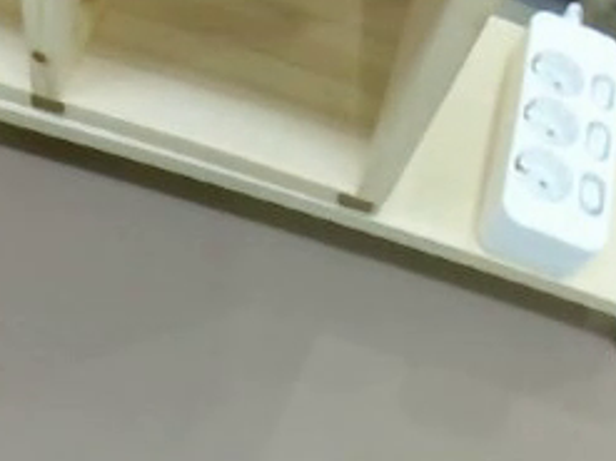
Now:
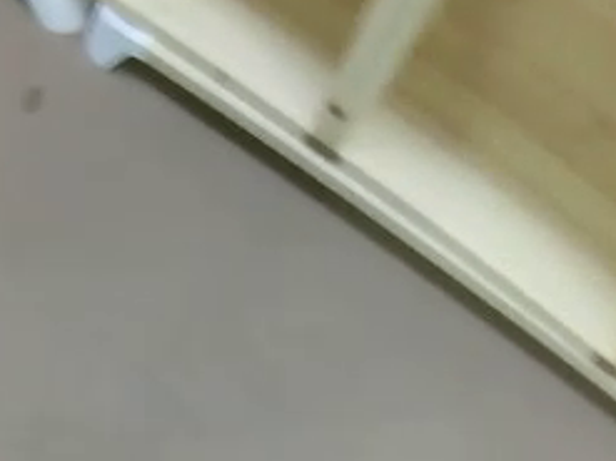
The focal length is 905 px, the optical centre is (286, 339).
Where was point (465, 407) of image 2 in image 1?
[253, 294]
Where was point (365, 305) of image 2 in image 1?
[136, 235]
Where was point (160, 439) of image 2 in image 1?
out of view
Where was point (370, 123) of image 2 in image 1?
[83, 71]
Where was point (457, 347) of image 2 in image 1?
[230, 246]
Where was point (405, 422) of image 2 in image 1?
[201, 321]
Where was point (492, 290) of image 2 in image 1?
[231, 174]
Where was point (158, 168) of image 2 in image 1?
out of view
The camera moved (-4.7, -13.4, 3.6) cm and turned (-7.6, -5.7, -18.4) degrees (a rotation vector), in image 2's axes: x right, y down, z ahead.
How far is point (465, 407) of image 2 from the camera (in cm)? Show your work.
In image 1: (253, 294)
Lens distortion: small
Corrected for the turn = (253, 294) rotated by (7.6, 5.7, 18.4) degrees = (377, 180)
Disparity in y = 180 - 407 = -227 px
Pixels from centre = 180 - 339 = -159 px
Depth = (focal length × move down - pixels from centre × move ahead) / disparity = (905 × (-13.4) - (-159) × 3.6) / (-227) = (-12127 - (-572.4)) / (-227) = -11554.6 / (-227) = 50.9 cm
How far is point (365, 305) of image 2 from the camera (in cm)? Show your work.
In image 1: (136, 235)
Lens distortion: small
Corrected for the turn = (136, 235) rotated by (7.6, 5.7, 18.4) degrees = (283, 85)
Disparity in y = 85 - 305 = -220 px
Pixels from centre = 85 - 339 = -254 px
Depth = (focal length × move down - pixels from centre × move ahead) / disparity = (905 × (-13.4) - (-254) × 3.6) / (-220) = (-12127 - (-914.4)) / (-220) = -11212.6 / (-220) = 51.0 cm
